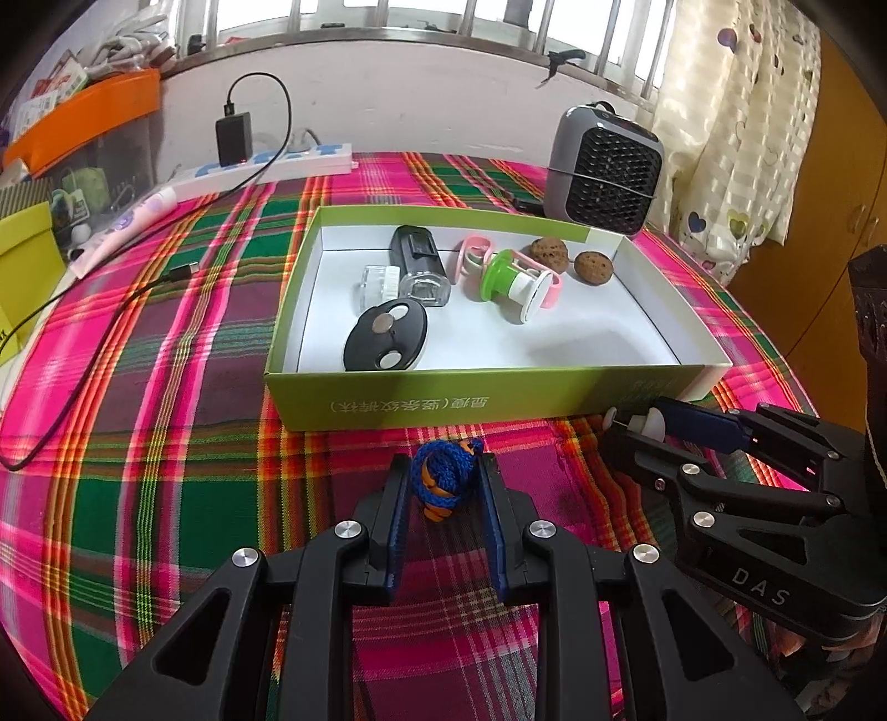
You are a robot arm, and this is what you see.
- estimated width of the blue knitted toy located at (x=442, y=471): 20 millimeters
- sensor-to-box located at (x=626, y=341) distance: 199 millimeters
- distance the box located at (x=626, y=341) to the black oval case located at (x=380, y=334): 157 millimeters
- the blue knitted toy located at (x=442, y=471) z-depth: 109 millimeters
